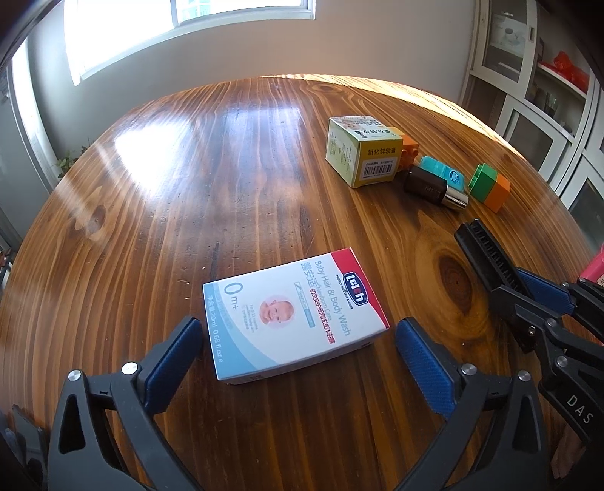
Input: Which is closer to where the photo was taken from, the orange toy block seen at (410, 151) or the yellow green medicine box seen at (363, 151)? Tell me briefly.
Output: The yellow green medicine box is in front.
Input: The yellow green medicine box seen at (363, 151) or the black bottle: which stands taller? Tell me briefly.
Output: It's the yellow green medicine box.
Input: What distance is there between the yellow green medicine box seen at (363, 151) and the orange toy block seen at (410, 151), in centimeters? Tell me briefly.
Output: It comes to 6.5 cm.
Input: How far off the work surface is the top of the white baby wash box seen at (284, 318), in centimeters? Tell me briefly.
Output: Its top is 2.5 cm up.
